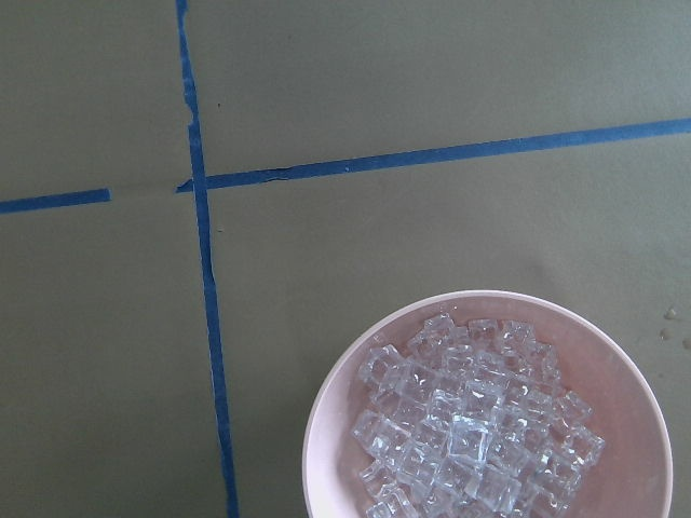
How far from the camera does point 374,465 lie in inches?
13.44

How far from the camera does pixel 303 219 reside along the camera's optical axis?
381mm

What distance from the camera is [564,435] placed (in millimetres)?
327

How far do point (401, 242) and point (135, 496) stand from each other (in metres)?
0.289

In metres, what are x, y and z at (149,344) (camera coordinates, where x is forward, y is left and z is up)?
(0.390, 0.154, -0.068)

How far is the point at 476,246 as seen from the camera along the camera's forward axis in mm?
372

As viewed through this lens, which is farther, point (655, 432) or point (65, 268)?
point (65, 268)

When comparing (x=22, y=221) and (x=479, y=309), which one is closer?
(x=479, y=309)

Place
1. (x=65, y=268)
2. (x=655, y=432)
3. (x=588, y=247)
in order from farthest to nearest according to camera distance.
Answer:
(x=65, y=268)
(x=588, y=247)
(x=655, y=432)

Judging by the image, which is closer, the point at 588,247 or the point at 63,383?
the point at 588,247

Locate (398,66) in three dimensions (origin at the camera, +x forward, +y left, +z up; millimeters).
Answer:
(374, -39, 143)

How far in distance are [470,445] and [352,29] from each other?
30.8 cm

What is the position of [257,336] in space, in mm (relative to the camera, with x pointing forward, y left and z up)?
(384, 69, -61)

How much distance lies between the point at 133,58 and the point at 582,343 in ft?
1.245

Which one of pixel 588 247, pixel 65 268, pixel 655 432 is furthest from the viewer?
pixel 65 268

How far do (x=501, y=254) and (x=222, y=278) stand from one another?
21.2cm

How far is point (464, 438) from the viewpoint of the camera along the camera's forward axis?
0.324 meters

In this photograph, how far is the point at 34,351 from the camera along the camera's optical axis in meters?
0.397

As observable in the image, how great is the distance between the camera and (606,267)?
366 mm

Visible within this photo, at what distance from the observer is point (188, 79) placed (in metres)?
0.385

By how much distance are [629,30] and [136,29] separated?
37.1 centimetres

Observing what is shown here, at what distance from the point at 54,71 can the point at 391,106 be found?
26.7cm

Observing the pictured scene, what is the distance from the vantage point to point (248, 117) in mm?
382
